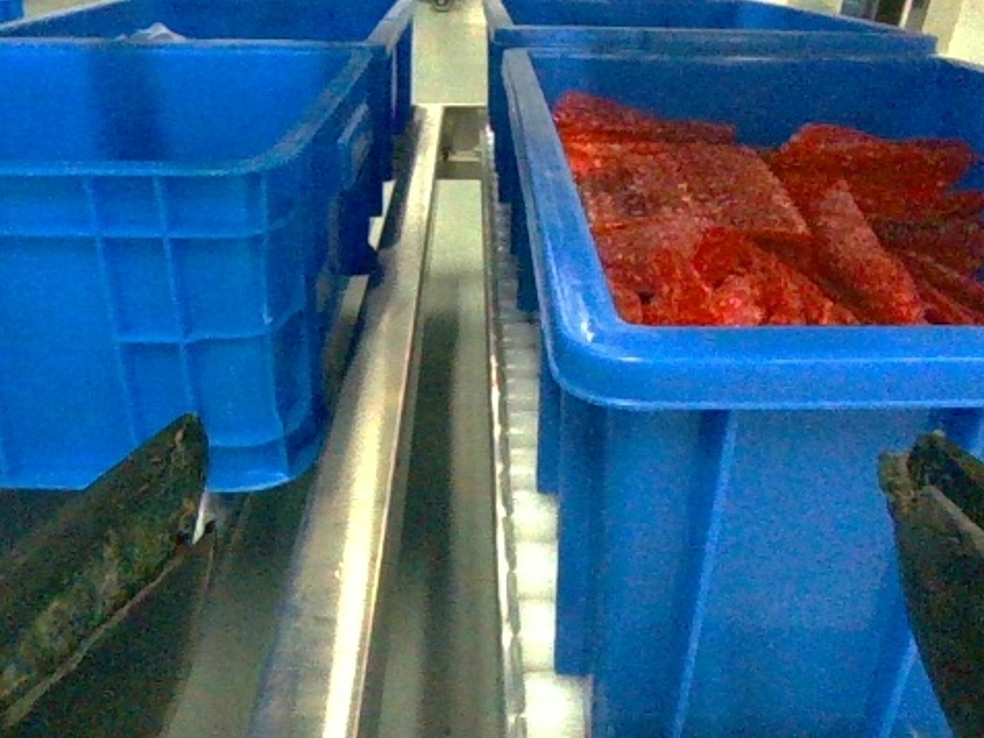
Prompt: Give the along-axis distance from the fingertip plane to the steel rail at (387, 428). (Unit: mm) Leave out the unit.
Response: 242

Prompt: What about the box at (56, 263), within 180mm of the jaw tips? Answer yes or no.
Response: No.

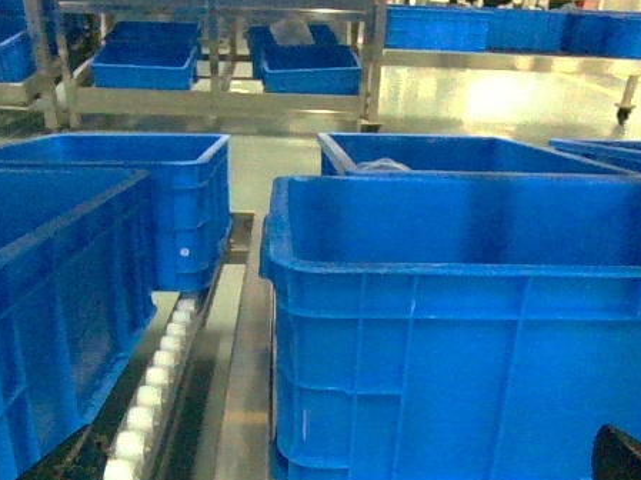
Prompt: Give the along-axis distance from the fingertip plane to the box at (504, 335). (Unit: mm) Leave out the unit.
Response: 200

